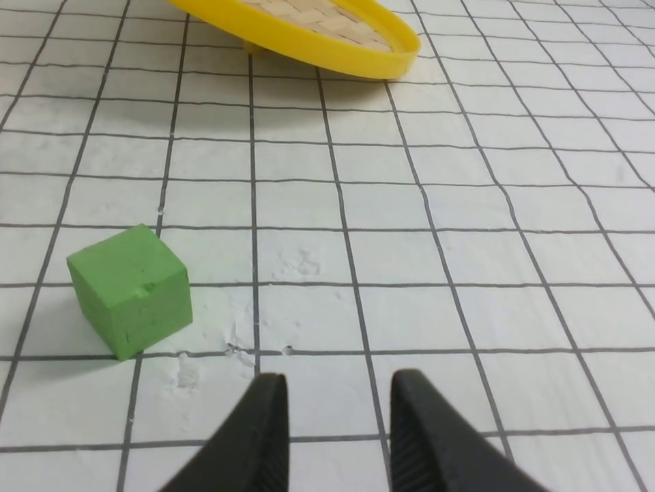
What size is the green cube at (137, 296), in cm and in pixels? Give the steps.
Real size ≈ 4.6 cm
Edge pixels: (108, 238), (159, 340)
Size in the image = sqrt((159 - 108)^2 + (340 - 238)^2) = 114 px
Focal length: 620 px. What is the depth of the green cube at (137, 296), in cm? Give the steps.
Depth = focal length * real size / size in the image = 620 * 4.6 / 114 = 25.0 cm
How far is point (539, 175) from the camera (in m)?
0.37
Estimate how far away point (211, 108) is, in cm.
39.4
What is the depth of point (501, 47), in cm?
49.7
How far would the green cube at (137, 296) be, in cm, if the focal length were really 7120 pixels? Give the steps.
Depth = focal length * real size / size in the image = 7120 * 4.6 / 114 = 287.3 cm
